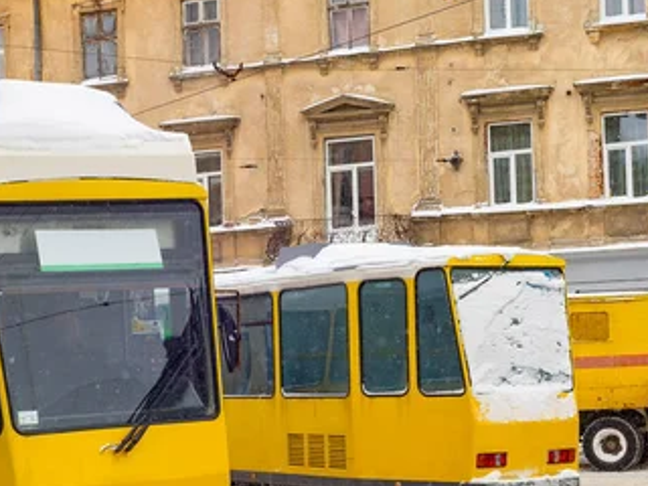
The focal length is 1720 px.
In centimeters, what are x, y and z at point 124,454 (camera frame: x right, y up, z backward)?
(-96, -102, -826)

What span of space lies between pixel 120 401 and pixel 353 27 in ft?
86.2

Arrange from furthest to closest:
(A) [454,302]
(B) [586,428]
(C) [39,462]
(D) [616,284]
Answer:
(D) [616,284]
(B) [586,428]
(A) [454,302]
(C) [39,462]

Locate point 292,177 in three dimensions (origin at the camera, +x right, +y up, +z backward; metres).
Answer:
(-0.62, 1.30, -34.14)

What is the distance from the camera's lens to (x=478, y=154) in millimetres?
32912

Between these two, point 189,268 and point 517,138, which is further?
point 517,138

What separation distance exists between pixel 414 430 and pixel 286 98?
19769 mm

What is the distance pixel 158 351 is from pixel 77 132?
1173 mm

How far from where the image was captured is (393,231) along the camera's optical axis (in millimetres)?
33184

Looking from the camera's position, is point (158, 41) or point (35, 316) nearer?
point (35, 316)

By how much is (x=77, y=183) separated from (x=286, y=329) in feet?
28.3

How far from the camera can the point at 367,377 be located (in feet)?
51.7

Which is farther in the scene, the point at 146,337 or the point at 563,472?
the point at 563,472

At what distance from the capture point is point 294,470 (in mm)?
16703

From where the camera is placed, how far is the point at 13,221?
824cm

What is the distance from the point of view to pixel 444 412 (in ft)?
49.1

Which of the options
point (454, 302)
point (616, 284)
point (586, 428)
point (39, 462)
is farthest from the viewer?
point (616, 284)

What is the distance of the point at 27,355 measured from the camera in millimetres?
8123

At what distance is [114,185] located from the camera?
8.51 m

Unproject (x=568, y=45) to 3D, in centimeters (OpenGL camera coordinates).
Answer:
(454, 368, -3260)

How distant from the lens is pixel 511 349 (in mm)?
15105

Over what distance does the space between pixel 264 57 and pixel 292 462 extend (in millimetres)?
18757

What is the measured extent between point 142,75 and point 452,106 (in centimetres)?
679
